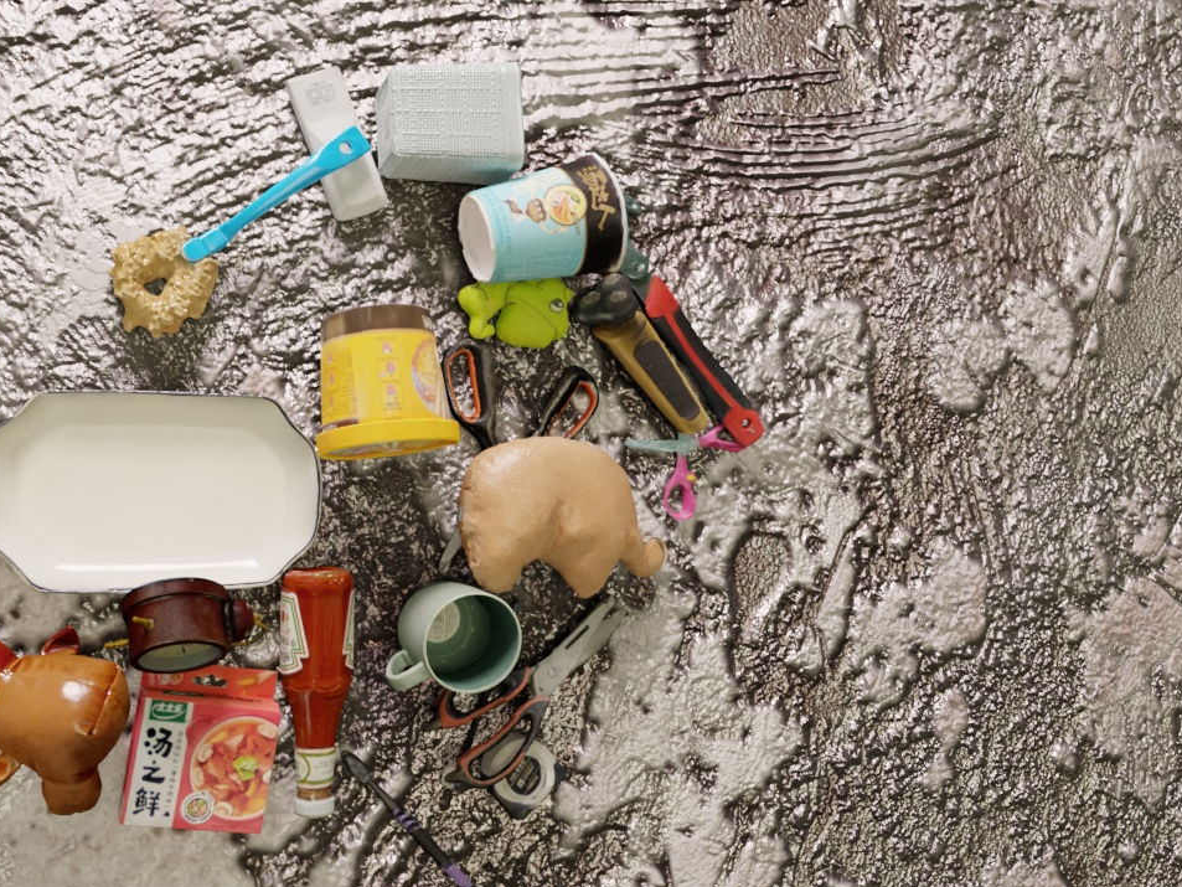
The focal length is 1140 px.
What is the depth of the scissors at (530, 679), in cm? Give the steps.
Edges: (434, 721), (625, 613)
Real size across the line of sight ≈ 19.5 cm
Size in the image = sqrt((625 - 434)^2 + (721 - 613)^2) = 219 px
Depth = focal length * real size / size in the image = 1140 * 19.5 / 219 = 101.5 cm
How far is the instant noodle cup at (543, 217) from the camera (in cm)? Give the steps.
Edges: (458, 219), (628, 220)
Real size across the line of sight ≈ 14.7 cm
Size in the image = sqrt((628 - 458)^2 + (220 - 219)^2) = 170 px
Depth = focal length * real size / size in the image = 1140 * 14.7 / 170 = 98.6 cm
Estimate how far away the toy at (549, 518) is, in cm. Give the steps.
Edges: (461, 543), (663, 544)
Real size across the line of sight ≈ 17.8 cm
Size in the image = sqrt((663 - 461)^2 + (544 - 543)^2) = 202 px
Depth = focal length * real size / size in the image = 1140 * 17.8 / 202 = 100.5 cm
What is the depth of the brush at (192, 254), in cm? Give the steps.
Edges: (112, 284), (368, 151)
Real size across the line of sight ≈ 23.7 cm
Size in the image = sqrt((368 - 112)^2 + (284 - 151)^2) = 288 px
Depth = focal length * real size / size in the image = 1140 * 23.7 / 288 = 93.8 cm
